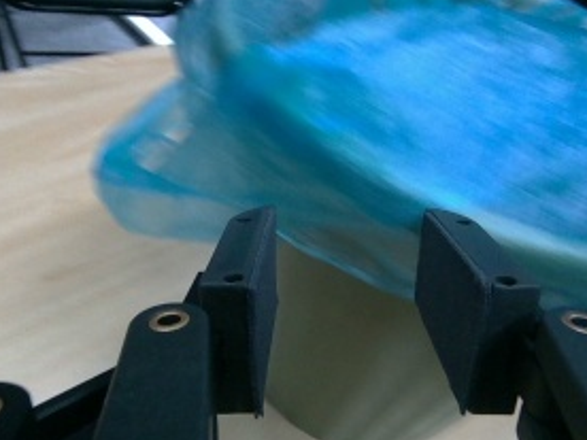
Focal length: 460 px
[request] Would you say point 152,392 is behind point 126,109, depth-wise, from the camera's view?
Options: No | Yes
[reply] No
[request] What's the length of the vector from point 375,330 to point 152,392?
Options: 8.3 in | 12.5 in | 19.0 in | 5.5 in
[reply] 5.5 in
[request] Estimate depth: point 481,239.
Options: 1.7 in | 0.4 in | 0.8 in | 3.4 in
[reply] 3.4 in
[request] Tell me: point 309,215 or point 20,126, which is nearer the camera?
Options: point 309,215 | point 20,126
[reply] point 309,215
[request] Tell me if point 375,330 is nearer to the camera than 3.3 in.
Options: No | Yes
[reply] No
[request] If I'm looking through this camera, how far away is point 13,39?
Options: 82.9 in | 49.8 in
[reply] 49.8 in
